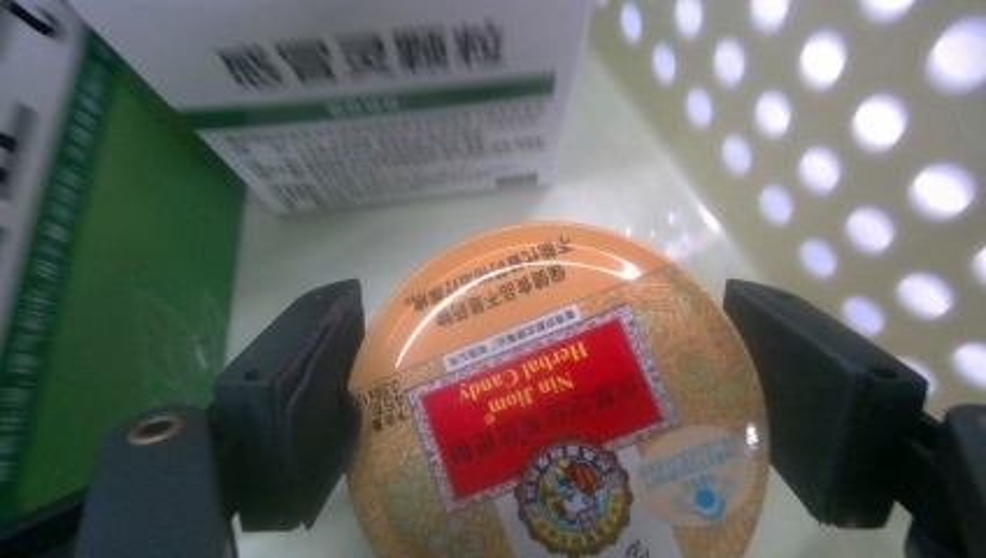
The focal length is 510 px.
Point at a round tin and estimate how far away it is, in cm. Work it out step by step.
Pixel: (556, 389)
Opposite edges: (354, 390), (759, 390)
Apparent size = 759 - 354 = 405 px
Physical size ≈ 6.0 cm
Depth = focal length · physical size / apparent size = 510 · 6.0 / 405 = 7.6 cm
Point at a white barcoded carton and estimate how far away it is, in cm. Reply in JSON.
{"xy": [361, 101], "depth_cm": 9.4}
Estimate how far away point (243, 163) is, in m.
0.110
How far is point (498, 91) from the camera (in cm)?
9.7
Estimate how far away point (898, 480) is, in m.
0.066
